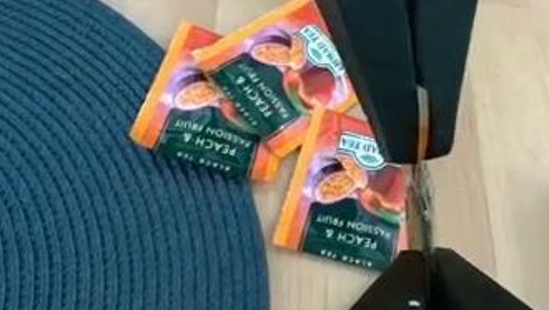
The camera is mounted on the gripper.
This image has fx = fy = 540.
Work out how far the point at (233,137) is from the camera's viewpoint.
Approx. 10.3 inches
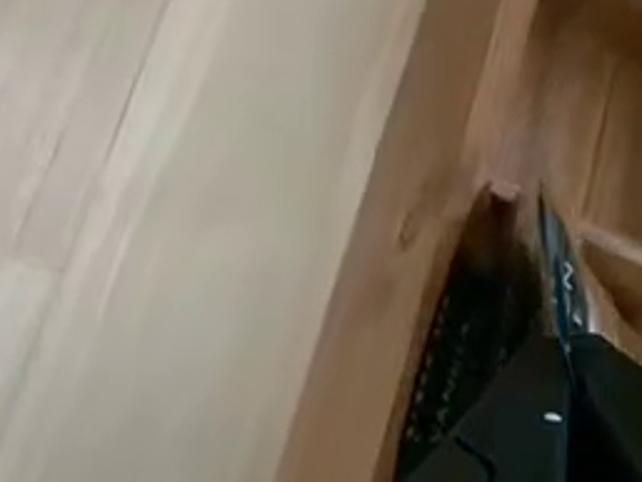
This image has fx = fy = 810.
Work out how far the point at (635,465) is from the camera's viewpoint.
Approx. 2.5 inches
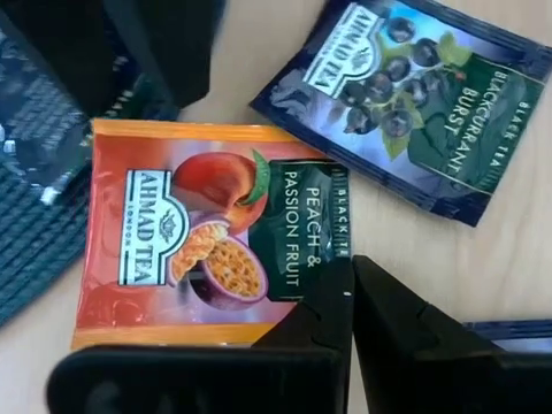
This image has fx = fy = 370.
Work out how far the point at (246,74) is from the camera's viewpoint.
Approx. 5.1 inches
